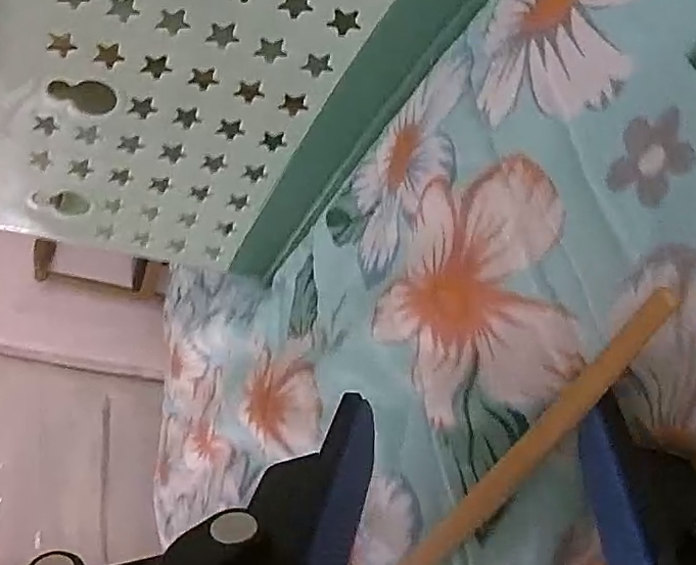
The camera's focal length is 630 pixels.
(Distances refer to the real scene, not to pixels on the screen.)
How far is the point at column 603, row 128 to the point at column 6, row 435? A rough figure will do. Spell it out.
One hundred ninety-five centimetres.
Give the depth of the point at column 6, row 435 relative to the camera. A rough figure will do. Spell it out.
One hundred sixty-five centimetres.
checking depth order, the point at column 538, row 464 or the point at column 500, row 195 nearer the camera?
The point at column 538, row 464.
